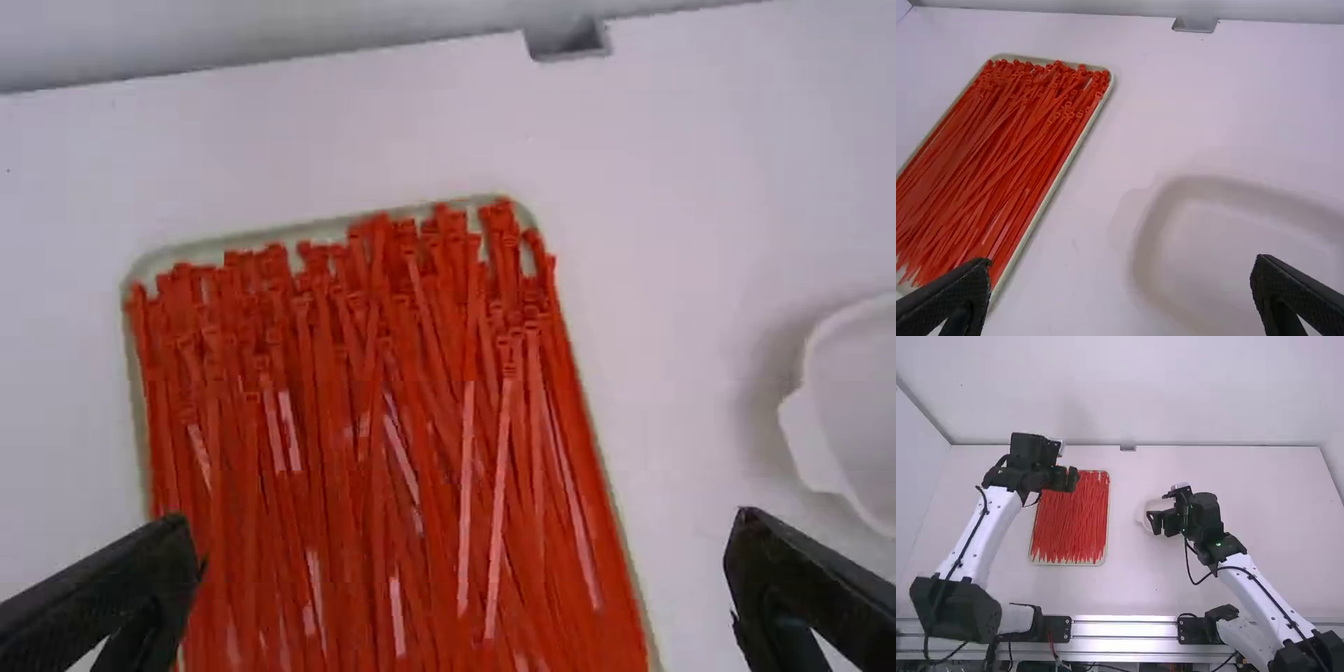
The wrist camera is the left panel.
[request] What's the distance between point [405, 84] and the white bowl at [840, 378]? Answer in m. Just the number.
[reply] 0.366
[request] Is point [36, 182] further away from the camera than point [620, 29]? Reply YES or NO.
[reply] NO.
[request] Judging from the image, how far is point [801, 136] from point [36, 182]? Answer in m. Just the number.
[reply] 0.540
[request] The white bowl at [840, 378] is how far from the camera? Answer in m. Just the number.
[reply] 0.370
